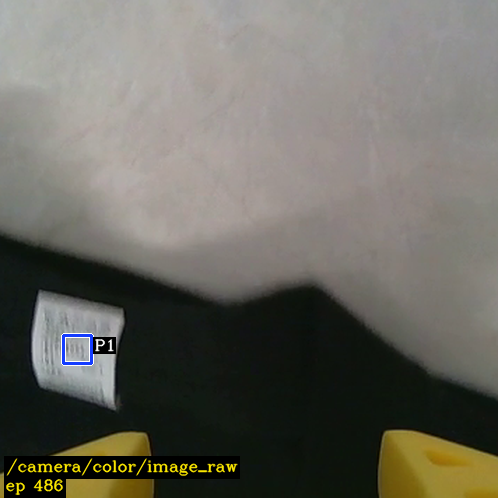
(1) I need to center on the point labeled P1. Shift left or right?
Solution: left
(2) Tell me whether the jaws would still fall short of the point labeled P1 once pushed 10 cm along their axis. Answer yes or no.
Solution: no
